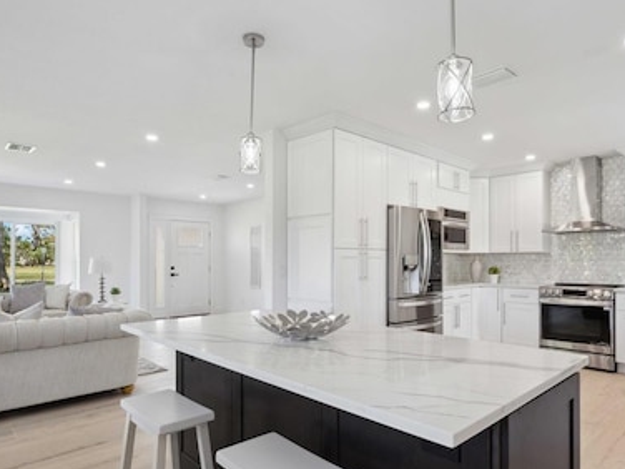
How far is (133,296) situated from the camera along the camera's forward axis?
8.44 meters

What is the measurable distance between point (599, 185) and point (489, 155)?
135 centimetres

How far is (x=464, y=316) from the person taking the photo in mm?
5252

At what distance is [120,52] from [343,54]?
1336 millimetres

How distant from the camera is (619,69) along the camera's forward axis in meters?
2.82

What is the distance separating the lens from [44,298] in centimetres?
646

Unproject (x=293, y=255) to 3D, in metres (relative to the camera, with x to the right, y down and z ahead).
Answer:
(-0.17, 0.21, 4.08)

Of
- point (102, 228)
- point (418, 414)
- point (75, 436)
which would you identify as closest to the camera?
point (418, 414)

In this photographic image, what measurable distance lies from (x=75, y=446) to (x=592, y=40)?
159 inches

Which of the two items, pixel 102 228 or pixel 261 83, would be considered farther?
pixel 102 228

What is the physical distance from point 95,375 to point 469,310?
13.7ft

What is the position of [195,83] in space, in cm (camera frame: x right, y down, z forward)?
(-82, -105, 316)

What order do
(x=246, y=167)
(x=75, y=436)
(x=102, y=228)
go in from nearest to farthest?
(x=246, y=167) < (x=75, y=436) < (x=102, y=228)

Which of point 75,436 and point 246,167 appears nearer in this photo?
point 246,167

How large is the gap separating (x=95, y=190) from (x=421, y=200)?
5921 millimetres

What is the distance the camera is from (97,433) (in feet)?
10.2

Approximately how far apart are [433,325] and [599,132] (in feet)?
8.08

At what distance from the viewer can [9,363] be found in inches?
135

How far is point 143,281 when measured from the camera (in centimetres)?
837

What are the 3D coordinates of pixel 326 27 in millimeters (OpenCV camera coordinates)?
(79, -1090, 2384)

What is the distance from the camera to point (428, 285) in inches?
175

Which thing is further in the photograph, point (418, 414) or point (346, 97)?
point (346, 97)

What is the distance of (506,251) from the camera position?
566 cm
